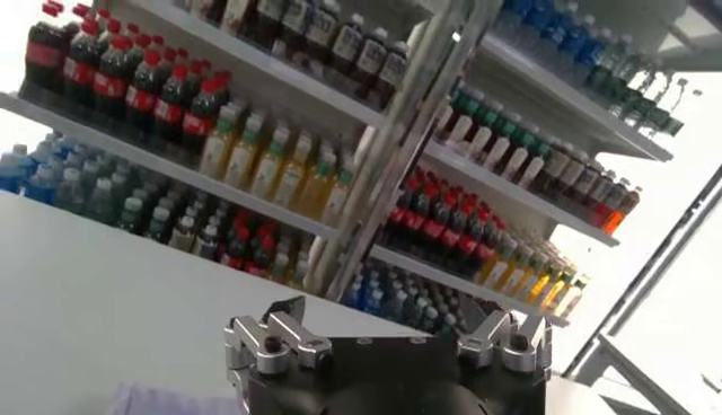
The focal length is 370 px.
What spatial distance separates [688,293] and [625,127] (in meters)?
1.297

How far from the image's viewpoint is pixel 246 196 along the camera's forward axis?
1.015 m

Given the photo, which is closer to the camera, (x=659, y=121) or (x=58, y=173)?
(x=58, y=173)

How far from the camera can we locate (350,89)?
1.035 metres

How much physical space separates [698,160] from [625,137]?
2.107ft

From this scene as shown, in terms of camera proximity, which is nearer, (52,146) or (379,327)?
(379,327)

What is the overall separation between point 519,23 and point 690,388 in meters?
1.239

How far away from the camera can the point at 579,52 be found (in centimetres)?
113.8

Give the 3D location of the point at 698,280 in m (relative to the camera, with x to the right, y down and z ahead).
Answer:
(1.723, 0.357, 1.889)

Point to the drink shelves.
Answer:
(339, 135)

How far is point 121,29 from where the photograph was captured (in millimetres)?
1030

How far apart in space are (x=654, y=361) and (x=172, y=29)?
193.4cm

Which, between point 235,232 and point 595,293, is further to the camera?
point 595,293

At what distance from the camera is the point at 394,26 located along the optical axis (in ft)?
3.968

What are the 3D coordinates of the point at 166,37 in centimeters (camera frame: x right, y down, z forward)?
(-62.5, -54.6, 116.0)

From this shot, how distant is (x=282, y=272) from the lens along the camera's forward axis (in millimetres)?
1111

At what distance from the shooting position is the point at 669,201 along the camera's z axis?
5.423ft

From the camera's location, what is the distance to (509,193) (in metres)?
1.193
